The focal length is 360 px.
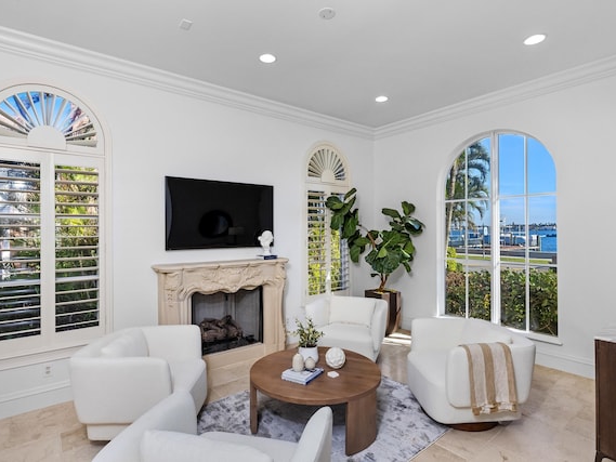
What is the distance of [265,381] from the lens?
2.71 m

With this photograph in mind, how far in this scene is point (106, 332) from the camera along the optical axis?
3473mm

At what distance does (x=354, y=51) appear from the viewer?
3.39 m

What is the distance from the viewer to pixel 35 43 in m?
3.10

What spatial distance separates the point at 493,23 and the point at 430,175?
8.32ft

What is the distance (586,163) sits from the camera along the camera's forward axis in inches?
150

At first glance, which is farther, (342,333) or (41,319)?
(342,333)

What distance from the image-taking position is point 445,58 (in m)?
3.55

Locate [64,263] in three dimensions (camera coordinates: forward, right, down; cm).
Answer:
(327, -222, 30)

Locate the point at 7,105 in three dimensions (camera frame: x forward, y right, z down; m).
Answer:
(3.07, -2.58, -1.07)

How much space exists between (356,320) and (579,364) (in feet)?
7.77

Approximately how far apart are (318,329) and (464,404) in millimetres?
1884

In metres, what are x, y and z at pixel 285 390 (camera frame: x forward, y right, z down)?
(2.57, -0.16, 1.14)

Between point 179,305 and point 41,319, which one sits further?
point 179,305

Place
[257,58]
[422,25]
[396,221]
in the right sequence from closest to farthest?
[422,25], [257,58], [396,221]

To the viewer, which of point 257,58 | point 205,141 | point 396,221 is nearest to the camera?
point 257,58

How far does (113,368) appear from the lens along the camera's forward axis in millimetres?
2410

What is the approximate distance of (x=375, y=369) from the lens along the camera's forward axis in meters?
2.93

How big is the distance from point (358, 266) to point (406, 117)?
242 centimetres

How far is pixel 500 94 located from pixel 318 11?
2.78 metres

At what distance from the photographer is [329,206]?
5.22 m

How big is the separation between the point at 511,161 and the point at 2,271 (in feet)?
18.1

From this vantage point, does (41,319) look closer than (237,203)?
Yes
